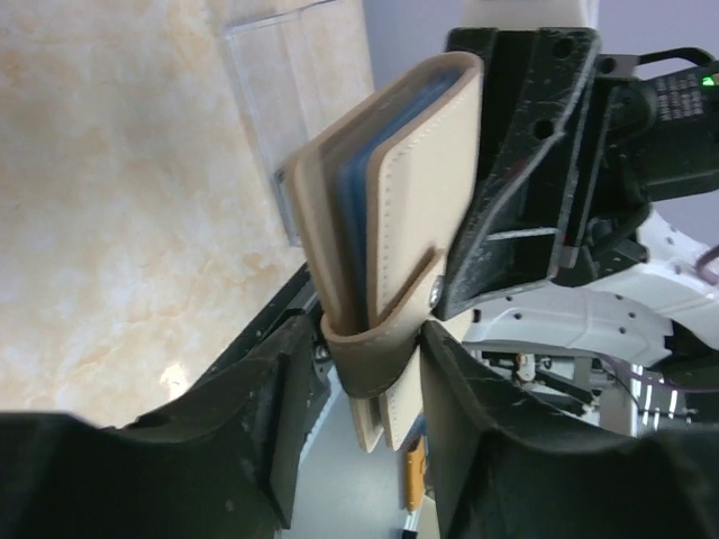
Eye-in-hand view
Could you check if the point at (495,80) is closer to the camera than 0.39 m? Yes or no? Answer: Yes.
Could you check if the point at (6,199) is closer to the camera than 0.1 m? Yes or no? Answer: No.
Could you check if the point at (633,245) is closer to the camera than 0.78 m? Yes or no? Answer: Yes.
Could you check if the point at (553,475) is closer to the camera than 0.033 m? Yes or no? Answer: No.
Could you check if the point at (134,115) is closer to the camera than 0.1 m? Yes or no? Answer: No.
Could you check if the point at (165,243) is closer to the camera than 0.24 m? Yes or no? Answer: No.
